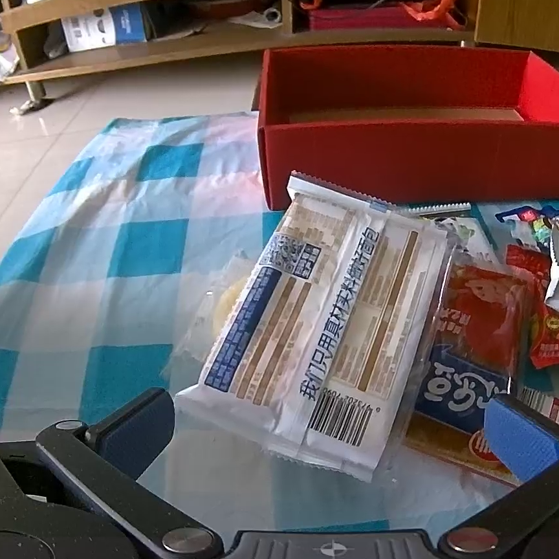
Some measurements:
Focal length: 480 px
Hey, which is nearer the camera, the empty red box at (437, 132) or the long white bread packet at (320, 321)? The long white bread packet is nearer.
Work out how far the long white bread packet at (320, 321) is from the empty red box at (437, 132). Straight line: 17.2 cm.
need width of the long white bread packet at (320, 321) Around 9.1 cm across.
